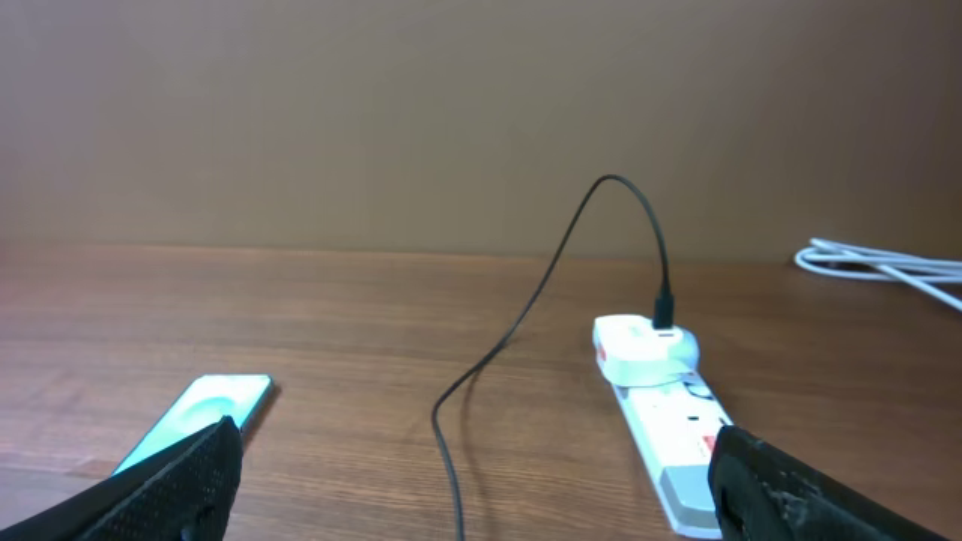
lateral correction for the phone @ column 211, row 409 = Left
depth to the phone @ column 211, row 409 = 37.1 centimetres
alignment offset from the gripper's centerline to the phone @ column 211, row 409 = Left: 20.5 centimetres; down: 18.0 centimetres
